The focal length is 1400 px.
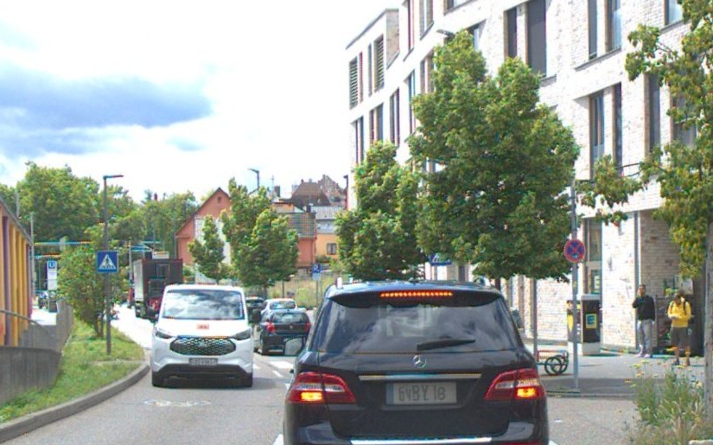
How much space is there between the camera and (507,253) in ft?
86.9

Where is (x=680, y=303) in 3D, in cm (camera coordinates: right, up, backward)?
(744, -176, -3159)

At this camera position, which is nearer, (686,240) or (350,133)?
(686,240)

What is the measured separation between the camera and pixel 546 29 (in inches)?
1721

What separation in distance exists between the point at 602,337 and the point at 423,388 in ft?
93.1

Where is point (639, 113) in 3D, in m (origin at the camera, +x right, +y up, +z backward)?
(7.43, 2.72, -36.50)

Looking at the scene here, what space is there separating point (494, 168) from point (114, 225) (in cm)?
2542

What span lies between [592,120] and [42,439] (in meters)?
26.8

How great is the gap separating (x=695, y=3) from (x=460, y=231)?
15132 mm

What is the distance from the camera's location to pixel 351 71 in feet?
258

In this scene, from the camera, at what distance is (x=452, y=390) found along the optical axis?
9.30 meters

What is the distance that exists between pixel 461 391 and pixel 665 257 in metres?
28.3

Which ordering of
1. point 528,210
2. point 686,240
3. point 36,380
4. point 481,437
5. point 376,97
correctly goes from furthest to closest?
point 376,97
point 528,210
point 36,380
point 686,240
point 481,437

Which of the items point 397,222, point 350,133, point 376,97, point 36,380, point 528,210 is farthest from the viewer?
point 350,133

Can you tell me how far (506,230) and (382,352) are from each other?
1802cm

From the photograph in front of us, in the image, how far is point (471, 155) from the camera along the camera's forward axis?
87.4 ft

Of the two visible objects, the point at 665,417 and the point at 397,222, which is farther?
the point at 397,222

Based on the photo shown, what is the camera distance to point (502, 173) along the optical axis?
27092mm

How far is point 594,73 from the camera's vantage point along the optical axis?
131ft

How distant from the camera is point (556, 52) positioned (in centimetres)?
4299

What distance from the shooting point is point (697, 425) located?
12080 mm

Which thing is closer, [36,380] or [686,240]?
[686,240]

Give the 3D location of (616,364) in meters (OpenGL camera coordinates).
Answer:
(6.06, -3.14, -32.08)
